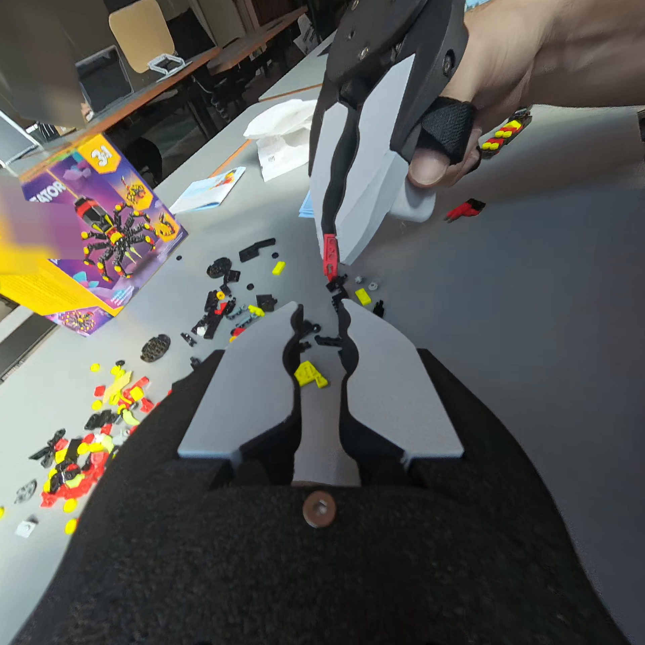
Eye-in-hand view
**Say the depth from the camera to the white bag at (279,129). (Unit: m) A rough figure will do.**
Roughly 0.42 m.

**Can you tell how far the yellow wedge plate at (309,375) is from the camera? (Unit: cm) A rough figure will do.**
Roughly 20 cm.

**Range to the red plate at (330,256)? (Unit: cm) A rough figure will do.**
Roughly 15 cm.

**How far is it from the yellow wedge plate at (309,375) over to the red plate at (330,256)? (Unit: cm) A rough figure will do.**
Roughly 9 cm.

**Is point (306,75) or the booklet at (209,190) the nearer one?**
The booklet at (209,190).

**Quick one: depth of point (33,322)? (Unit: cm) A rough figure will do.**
Roughly 40 cm.

